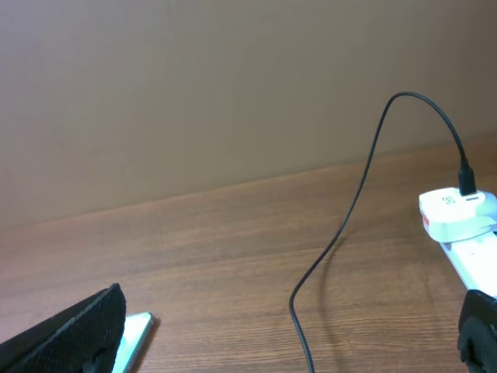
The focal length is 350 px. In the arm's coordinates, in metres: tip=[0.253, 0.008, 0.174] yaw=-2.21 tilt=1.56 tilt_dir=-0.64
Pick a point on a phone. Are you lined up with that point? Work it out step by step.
Phone: pixel (139, 323)
Spot straight below the gripper: below the picture
Offset right in the picture ~ -0.212 m
Offset up in the picture ~ 0.195 m
Picture right, in the arm's axes = (cos(yaw), sin(yaw)) = (cos(-2.21), sin(-2.21)) = (-0.597, -0.803)
Picture up, in the arm's axes = (-sin(yaw), cos(yaw)) = (0.803, -0.597)
Move = offset right * picture right + offset up * picture up = -0.212 * (-0.597, -0.803) + 0.195 * (0.803, -0.597) = (0.283, 0.054) m
New position = tip + move = (0.253, 0.008) + (0.283, 0.054) = (0.536, 0.062) m
Distance to move = sqrt(0.283**2 + 0.054**2) = 0.288 m
Lined up (within 0.02 m)? 0.288 >= 0.02, so no
